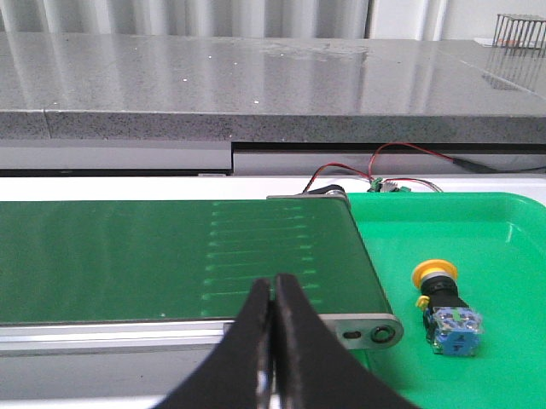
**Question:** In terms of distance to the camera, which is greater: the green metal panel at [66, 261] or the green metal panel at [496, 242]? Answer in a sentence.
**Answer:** Of the green metal panel at [66, 261] and the green metal panel at [496, 242], the one farther from the camera is the green metal panel at [496, 242].

